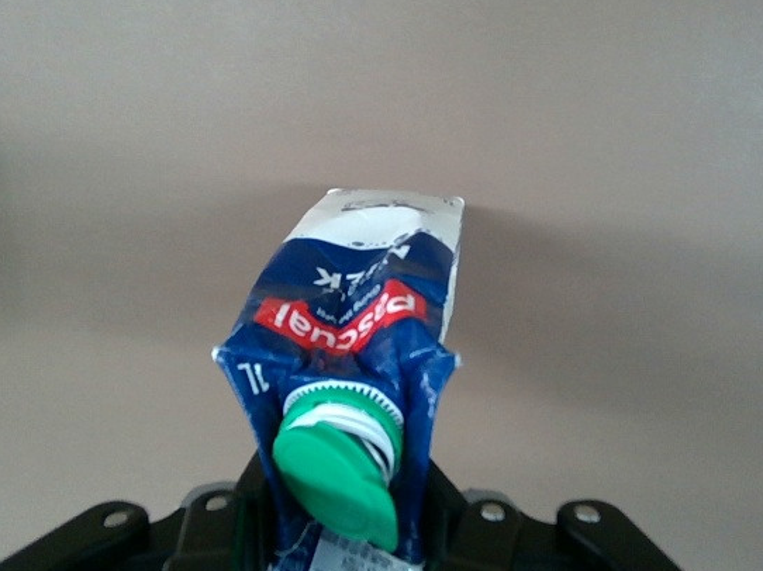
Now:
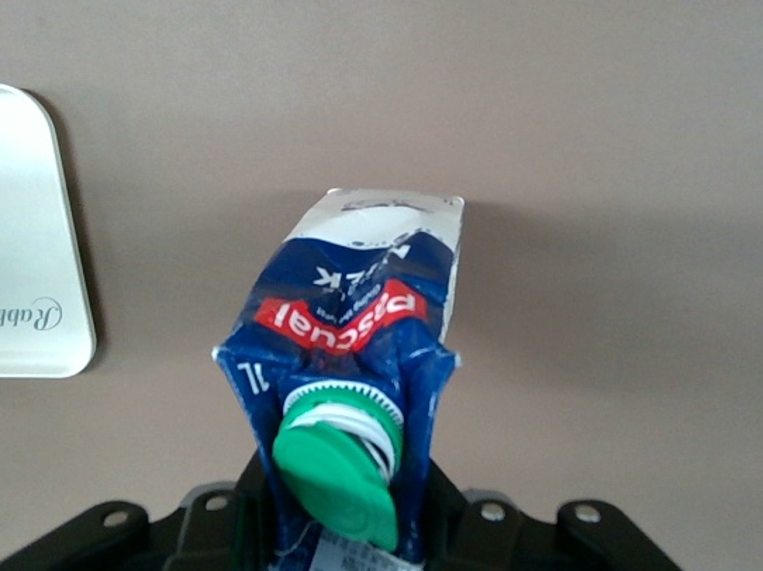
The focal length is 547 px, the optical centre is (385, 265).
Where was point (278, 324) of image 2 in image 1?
moved
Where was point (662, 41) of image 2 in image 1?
[510, 57]
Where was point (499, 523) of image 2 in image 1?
on the gripper
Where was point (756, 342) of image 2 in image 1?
[593, 357]
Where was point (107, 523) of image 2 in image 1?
on the gripper
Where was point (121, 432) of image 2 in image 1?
out of view
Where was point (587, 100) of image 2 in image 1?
[438, 108]
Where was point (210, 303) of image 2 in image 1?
[70, 277]
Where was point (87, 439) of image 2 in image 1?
out of view
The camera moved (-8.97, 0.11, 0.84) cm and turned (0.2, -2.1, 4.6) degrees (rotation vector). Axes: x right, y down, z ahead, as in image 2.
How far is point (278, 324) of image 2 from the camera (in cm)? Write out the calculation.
Same point in image 1: it moved, so can't triangulate
Estimated depth ~ 12.9 cm
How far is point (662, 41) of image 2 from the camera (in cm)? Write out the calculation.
Same point in image 1: (510, 57)
Lens distortion: small
Corrected for the turn = (510, 57) rotated by (-0.2, 2.1, -4.6) degrees = (514, 47)
Shift in x = 514 - 662 = -148 px
Pixels from centre = 514 - 385 = 129 px
Depth = (focal length * move right - pixels from centre * move ahead) / shift = (547 * (-8.97) - 129 * 0.84) / (-148) = (-4906.59 - 108.36) / (-148) = -5014.95 / (-148) = 33.9 cm
